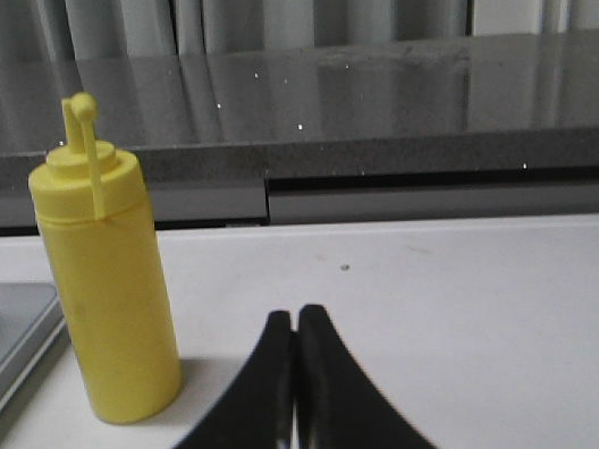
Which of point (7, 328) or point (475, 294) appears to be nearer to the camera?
point (7, 328)

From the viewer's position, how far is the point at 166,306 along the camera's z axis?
0.367 m

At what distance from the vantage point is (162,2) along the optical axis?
1.103 m

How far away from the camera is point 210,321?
463 mm

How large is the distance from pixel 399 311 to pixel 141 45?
0.909 m

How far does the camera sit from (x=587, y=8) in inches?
41.04

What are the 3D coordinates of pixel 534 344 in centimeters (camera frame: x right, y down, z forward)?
(16.9, 8.5, 40.9)

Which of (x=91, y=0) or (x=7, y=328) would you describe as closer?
(x=7, y=328)

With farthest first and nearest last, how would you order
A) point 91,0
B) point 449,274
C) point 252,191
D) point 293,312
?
1. point 91,0
2. point 252,191
3. point 449,274
4. point 293,312

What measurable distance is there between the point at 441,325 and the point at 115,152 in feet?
0.890

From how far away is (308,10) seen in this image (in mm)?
1092

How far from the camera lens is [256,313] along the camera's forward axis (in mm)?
468

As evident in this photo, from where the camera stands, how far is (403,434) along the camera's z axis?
2.83 inches

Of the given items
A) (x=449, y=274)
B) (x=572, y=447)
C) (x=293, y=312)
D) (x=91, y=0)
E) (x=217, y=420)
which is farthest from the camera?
(x=91, y=0)

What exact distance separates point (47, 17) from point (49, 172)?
38.25 inches

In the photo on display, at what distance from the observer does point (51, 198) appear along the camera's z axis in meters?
0.301

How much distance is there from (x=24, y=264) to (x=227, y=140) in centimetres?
24.1

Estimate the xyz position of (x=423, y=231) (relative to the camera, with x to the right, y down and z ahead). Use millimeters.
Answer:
(127, 7, 573)

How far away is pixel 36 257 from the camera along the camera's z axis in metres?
0.586

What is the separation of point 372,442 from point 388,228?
0.525 metres

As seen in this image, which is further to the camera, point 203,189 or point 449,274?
point 203,189

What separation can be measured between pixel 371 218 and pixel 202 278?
199 millimetres

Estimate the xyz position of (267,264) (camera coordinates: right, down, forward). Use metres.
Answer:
(-0.031, 0.039, 0.538)
